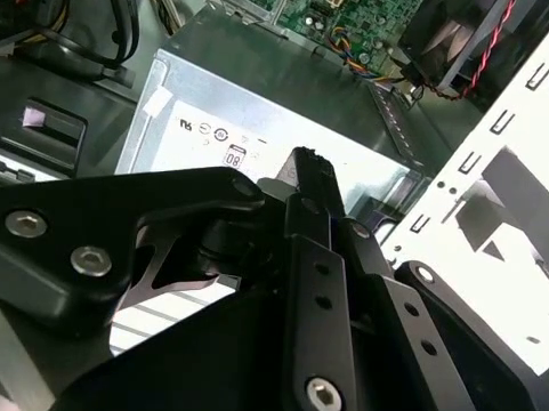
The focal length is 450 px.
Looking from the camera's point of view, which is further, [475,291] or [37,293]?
[475,291]

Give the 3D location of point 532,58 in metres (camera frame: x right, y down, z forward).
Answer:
(0.103, -0.059, 0.179)

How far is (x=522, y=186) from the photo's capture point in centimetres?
35.0

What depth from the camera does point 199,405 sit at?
0.064m

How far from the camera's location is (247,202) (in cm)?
11.3

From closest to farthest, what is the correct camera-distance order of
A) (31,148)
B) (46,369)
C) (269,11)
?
(46,369), (31,148), (269,11)

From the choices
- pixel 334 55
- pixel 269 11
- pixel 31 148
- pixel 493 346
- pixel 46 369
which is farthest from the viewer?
pixel 334 55

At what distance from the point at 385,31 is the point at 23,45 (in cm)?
26.6

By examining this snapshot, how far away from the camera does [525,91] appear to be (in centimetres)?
18.6

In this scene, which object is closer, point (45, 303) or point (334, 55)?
point (45, 303)

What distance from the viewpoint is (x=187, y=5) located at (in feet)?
1.075

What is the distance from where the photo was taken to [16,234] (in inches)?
2.85

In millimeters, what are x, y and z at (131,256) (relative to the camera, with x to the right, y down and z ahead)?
(-25, 9, 80)

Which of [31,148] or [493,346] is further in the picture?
[31,148]

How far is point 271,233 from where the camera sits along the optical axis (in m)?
0.114

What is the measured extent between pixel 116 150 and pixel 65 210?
22.7 cm

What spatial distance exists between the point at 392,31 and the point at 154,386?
1.040 feet

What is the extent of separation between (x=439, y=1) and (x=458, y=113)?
0.219ft

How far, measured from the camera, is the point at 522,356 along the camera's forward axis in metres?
0.526

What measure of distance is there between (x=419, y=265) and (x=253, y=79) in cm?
13.8

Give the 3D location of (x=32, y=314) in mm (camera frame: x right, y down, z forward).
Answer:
(-39, 17, 71)

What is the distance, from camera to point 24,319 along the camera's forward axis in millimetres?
72

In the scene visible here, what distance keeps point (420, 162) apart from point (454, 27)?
0.067m
